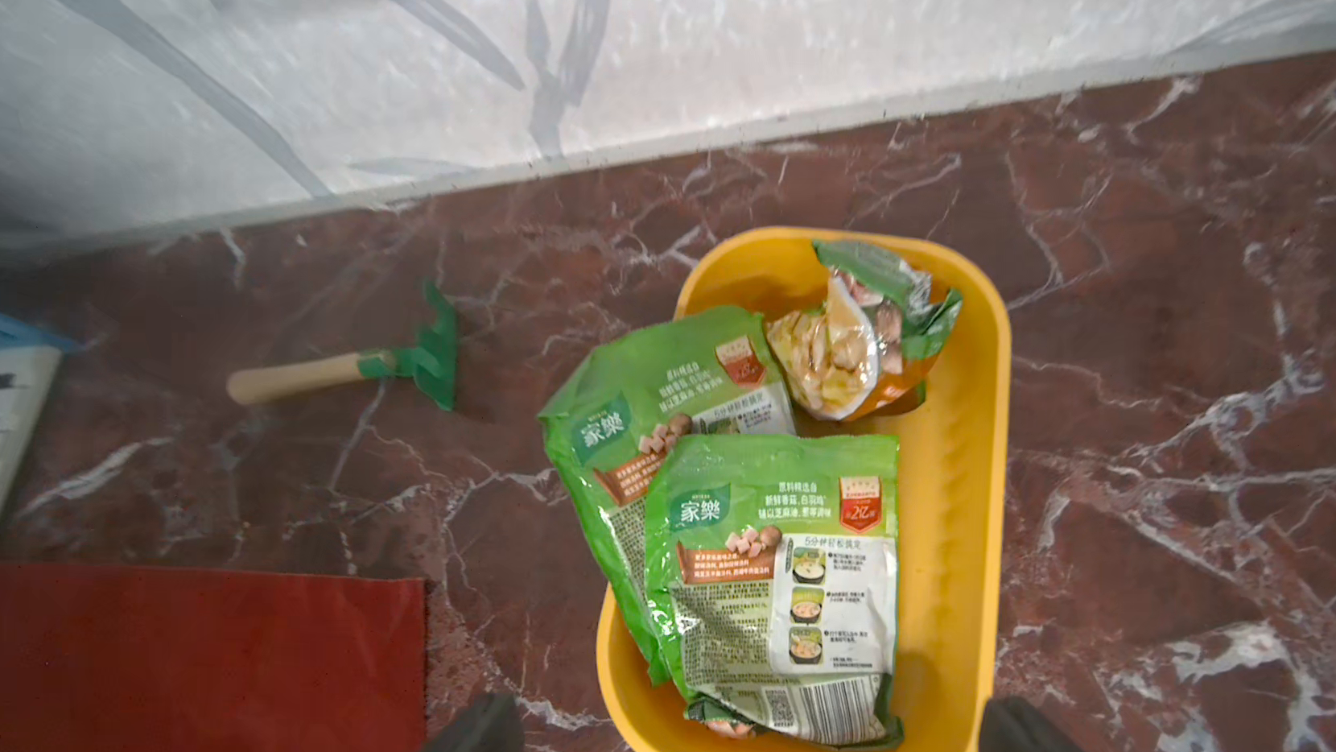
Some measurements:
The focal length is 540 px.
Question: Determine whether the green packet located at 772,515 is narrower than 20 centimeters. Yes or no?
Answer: yes

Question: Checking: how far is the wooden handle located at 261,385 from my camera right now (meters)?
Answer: ~0.357 meters

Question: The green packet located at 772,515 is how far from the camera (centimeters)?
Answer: ~26.2 centimeters

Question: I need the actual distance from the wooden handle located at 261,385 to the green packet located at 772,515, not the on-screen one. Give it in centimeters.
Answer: ~35.0 centimeters

